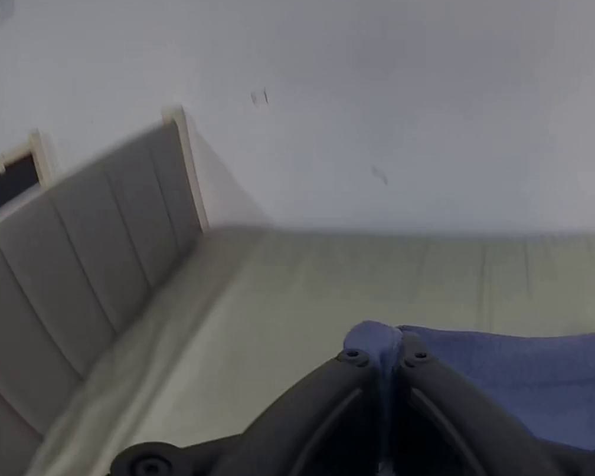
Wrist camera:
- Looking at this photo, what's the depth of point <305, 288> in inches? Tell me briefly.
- Approximately 32.0 in.
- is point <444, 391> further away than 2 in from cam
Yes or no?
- yes
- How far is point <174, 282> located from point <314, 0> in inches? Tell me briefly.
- Estimated: 32.4 in.
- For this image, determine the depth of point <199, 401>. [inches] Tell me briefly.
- 22.6 in from the camera.
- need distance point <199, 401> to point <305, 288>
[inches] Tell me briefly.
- 14.4 in or so.
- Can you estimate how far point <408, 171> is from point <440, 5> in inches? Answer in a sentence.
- The distance is about 18.1 in.
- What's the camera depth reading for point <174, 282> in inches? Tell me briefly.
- About 35.5 in.
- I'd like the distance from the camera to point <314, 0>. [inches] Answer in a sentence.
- It's 27.8 in away.
